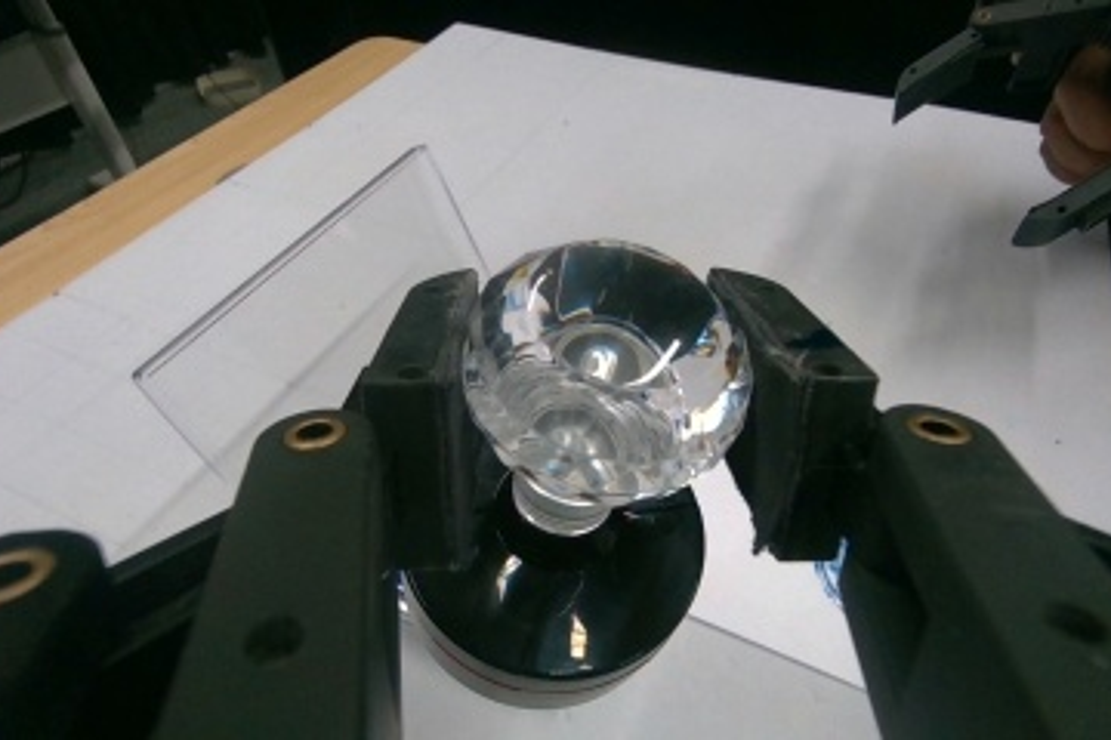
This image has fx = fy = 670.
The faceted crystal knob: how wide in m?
0.039 m

